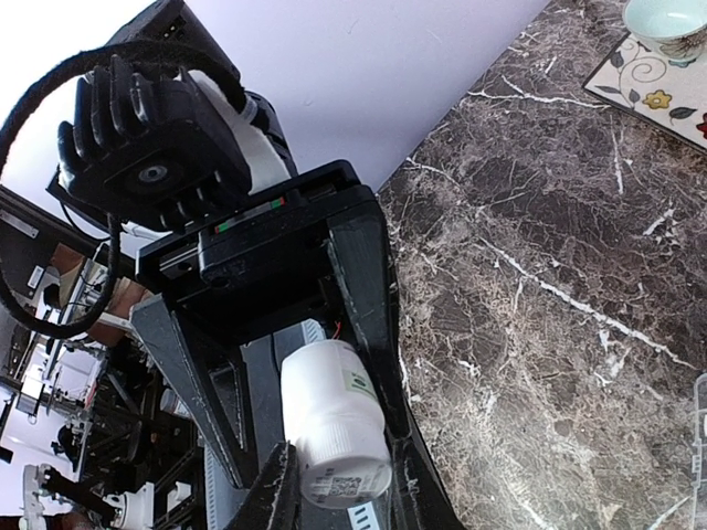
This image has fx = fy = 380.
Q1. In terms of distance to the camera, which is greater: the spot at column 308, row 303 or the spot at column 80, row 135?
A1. the spot at column 308, row 303

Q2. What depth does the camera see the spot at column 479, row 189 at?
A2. ~46.7 cm

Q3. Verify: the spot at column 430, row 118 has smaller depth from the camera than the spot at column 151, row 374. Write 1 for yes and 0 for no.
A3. 1

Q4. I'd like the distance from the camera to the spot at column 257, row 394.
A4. ~65.1 cm

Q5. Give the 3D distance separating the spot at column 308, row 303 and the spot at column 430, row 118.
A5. ~58.2 cm

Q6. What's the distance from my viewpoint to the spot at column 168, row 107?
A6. ~6.5 cm

